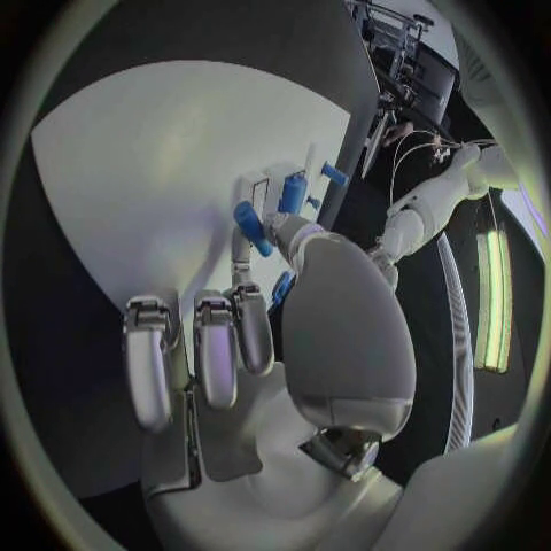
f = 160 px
depth check: the point at (268,288) vs the point at (320,136), which is farther the point at (268,288)
depth check: the point at (326,168) vs the point at (320,218), which is farther the point at (320,218)
depth check: the point at (287,147) vs the point at (161,206), which is farther the point at (287,147)
What is the distance between the camera and the point at (189,308), in millimeters? 134 millimetres
Please give distance of the point at (189,308) from the point at (320,218). In millimeters, please. 402 millimetres
Please estimate how far the point at (268,288) lies from the point at (287,147). In millimeters, please. 216 millimetres
How far is the point at (161,206) from the point at (320,136), in millimeters? 208 millimetres
